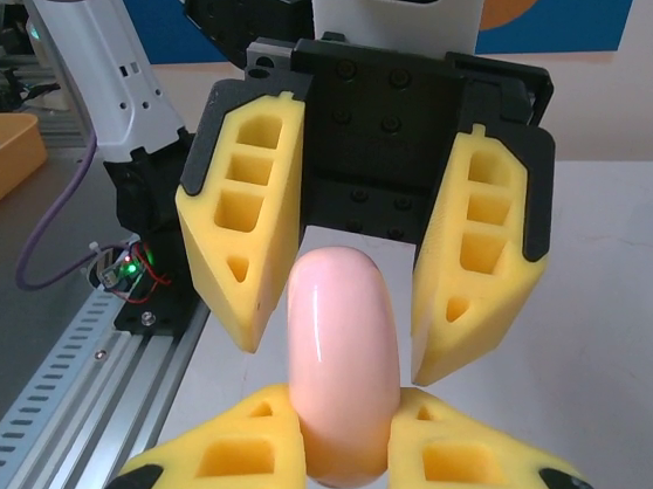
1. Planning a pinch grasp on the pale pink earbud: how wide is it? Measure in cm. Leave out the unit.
1.9
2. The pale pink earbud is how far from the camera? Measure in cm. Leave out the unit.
7.5
